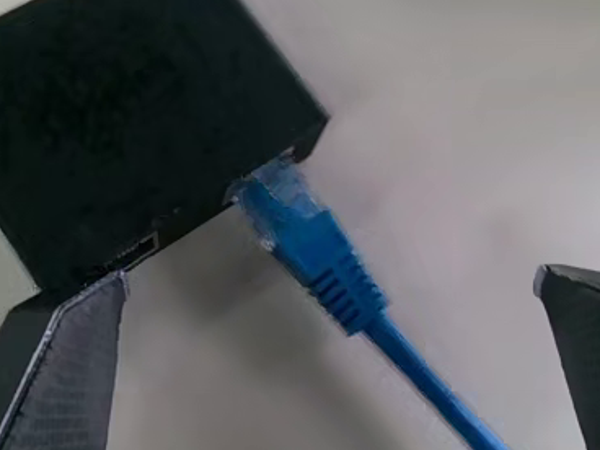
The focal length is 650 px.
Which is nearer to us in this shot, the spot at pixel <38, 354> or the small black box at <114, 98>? The spot at pixel <38, 354>.
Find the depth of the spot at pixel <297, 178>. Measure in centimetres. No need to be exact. About 11 cm.
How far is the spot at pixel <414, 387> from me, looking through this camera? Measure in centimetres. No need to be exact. About 11 cm.
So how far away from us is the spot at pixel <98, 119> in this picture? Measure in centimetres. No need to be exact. About 10 cm.
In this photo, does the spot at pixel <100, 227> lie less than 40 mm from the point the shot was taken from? No.
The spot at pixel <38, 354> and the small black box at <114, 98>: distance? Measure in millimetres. About 51 mm.
